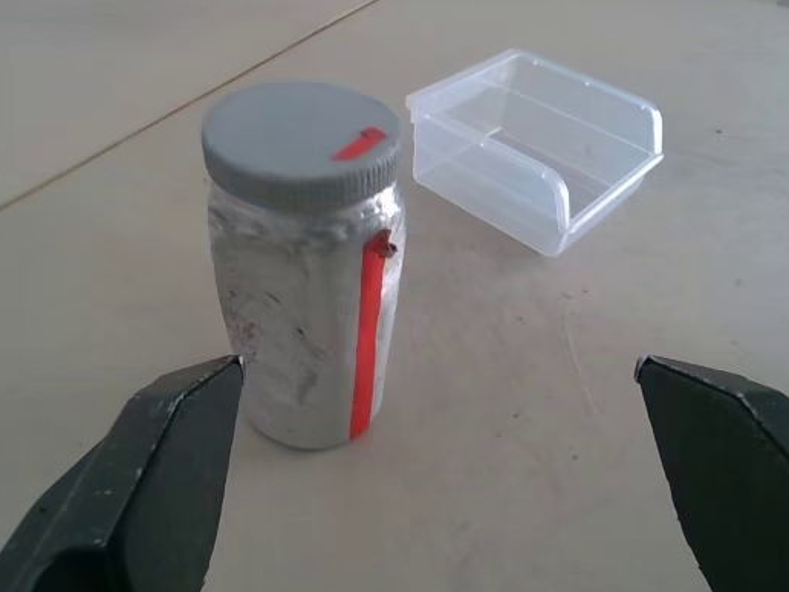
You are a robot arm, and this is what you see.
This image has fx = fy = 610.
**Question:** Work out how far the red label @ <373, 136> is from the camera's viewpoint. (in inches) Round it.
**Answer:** The camera is 6 inches from the red label @ <373, 136>.

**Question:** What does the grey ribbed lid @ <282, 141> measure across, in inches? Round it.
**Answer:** It measures about 2 inches.

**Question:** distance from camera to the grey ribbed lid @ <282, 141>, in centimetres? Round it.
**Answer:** Close to 14 centimetres.

